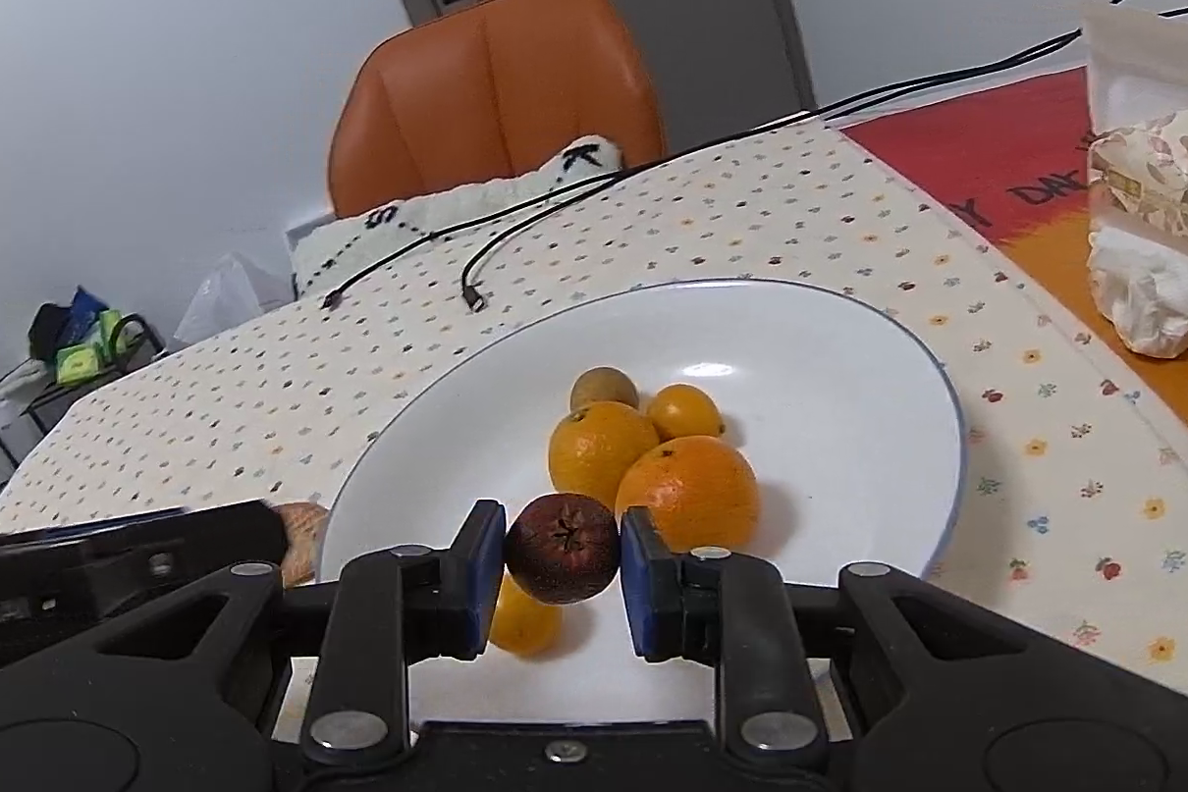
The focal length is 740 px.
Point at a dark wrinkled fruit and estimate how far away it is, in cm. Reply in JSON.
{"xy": [564, 548], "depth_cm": 12.5}
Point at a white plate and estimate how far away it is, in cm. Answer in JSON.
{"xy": [841, 415], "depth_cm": 23.6}
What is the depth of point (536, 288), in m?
0.445
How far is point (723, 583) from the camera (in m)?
0.090
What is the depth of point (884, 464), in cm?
20.6
